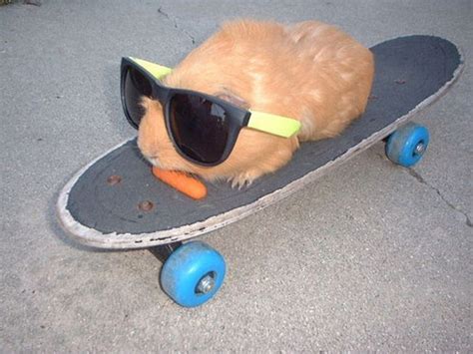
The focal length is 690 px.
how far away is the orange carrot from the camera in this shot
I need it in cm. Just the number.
66.4
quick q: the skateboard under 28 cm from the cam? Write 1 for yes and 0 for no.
0
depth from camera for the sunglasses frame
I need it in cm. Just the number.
58.7
